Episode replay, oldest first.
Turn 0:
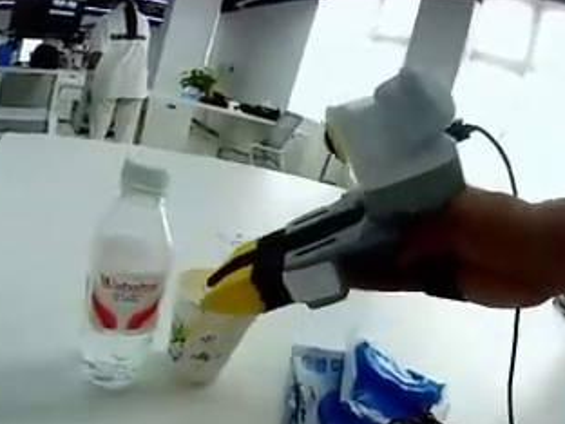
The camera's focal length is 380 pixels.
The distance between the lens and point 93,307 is 223 millimeters.
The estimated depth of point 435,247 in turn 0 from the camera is 199 millimeters.
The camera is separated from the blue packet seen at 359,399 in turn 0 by 315 millimeters.
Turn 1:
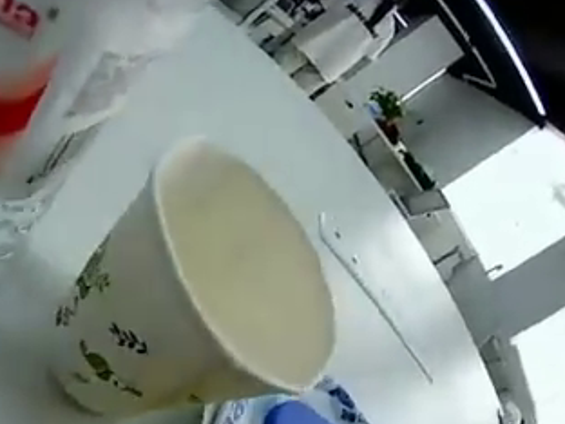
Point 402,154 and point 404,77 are 2650 millimeters apart.
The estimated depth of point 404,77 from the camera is 5522 millimeters.
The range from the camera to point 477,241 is 3537 millimeters.
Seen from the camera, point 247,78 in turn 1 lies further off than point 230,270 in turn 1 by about 432 millimeters.
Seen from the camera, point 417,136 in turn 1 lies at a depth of 5665 millimeters.
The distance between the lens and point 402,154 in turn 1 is 3537 millimeters.
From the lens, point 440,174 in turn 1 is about 4675 millimeters away.
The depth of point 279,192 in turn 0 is 1025 millimeters.
